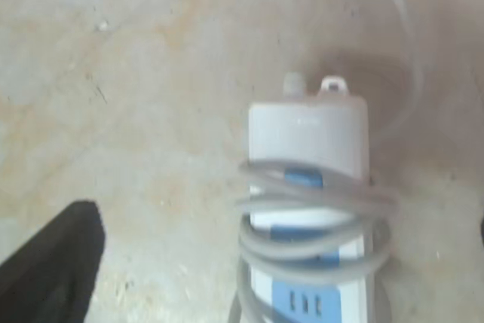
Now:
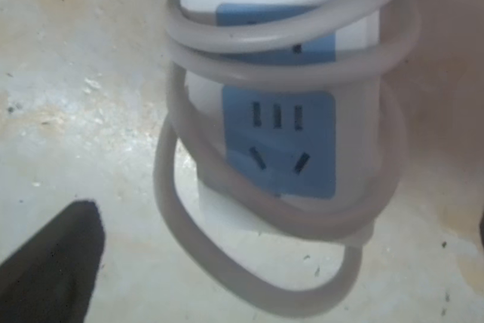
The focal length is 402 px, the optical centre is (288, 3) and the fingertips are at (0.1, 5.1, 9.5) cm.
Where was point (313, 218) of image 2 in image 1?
out of view
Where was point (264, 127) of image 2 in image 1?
[297, 311]
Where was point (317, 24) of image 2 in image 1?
[328, 243]
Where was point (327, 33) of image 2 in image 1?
[334, 248]
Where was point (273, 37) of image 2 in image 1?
[303, 251]
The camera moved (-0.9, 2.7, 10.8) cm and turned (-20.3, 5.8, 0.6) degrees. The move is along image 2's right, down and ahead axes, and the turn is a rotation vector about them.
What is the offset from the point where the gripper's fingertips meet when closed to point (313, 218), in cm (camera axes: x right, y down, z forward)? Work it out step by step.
In image 1: out of view, so can't triangulate
Depth by eye ≈ 11.1 cm
Right of the camera ≈ 0.7 cm
Down from the camera ≈ 5.5 cm
From the fingertips = (right, down, depth) - fingertips = (0.7, 5.5, 11.1) - (0.1, 5.1, 9.5) = (0.6, 0.4, 1.6) cm
Between the fingers? maybe
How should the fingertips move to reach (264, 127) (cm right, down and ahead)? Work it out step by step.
In image 1: (297, 311)
Lens distortion: small
With the camera's turn undone = (297, 311) rotated by (20.3, -5.8, -0.6) degrees = (260, 128)
Disparity in x = 260 - 264 = -4 px, too small to triangulate
Depth by eye ≈ 11.6 cm
Right of the camera ≈ -0.7 cm
Down from the camera ≈ 3.4 cm
From the fingertips = (right, down, depth) - fingertips = (-0.7, 3.4, 11.6) - (0.1, 5.1, 9.5) = (-0.8, -1.7, 2.1) cm
Between the fingers? no
